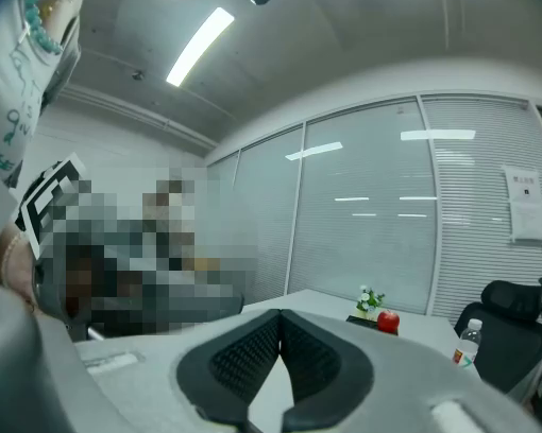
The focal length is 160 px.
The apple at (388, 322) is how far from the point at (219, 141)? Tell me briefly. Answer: The straight-line distance between the point at (219, 141) and the apple at (388, 322) is 3.53 m.
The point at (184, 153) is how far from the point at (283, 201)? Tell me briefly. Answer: The straight-line distance between the point at (283, 201) and the point at (184, 153) is 2.57 m.
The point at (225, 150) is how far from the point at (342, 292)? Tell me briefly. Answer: The straight-line distance between the point at (342, 292) and the point at (225, 150) is 2.79 m.
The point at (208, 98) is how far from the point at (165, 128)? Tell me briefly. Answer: The straight-line distance between the point at (165, 128) and the point at (208, 98) is 1.07 m.
